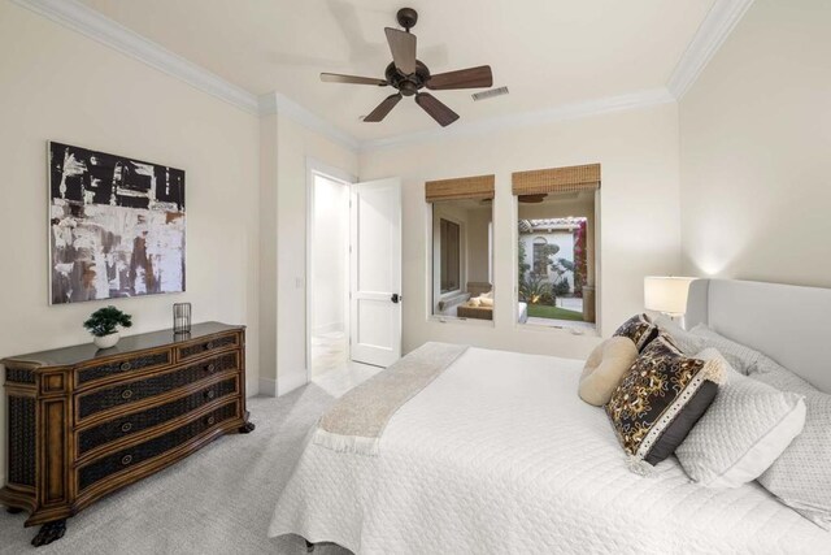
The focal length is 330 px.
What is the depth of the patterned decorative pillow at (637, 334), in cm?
178.7
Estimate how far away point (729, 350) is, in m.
1.538
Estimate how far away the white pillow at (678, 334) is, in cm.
171.5
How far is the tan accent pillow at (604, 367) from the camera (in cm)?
160.3
